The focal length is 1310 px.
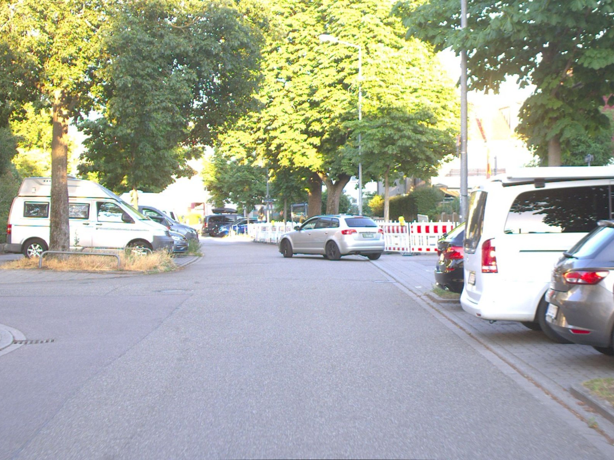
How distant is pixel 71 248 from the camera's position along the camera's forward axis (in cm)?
3511

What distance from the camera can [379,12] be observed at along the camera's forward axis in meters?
64.7

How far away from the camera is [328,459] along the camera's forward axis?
8.10 metres

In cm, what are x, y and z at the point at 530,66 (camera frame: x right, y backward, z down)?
(402, -2357, -292)

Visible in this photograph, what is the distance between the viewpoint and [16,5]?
106ft

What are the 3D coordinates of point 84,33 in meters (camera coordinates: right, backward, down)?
(-5.36, -31.69, -4.70)

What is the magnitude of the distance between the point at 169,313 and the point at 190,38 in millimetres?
14905

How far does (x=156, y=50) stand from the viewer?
3109 cm

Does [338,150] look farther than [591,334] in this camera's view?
Yes

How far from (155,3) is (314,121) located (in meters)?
34.2

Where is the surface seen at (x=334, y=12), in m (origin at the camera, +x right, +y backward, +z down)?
(1.40, -67.41, -11.07)

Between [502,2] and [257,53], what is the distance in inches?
609

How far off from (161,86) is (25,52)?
334 cm

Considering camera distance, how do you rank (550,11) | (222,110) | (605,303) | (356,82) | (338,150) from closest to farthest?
(605,303), (550,11), (222,110), (356,82), (338,150)

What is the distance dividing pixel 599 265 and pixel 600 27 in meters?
9.50

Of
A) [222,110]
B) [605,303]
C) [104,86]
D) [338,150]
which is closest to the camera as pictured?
[605,303]

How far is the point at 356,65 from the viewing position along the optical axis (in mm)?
64790

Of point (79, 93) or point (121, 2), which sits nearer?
point (121, 2)

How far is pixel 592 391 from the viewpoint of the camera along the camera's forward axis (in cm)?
1054

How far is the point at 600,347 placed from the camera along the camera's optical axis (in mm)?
11703

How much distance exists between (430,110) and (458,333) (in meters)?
37.9

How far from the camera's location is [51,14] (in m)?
32.5

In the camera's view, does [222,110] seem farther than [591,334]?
Yes
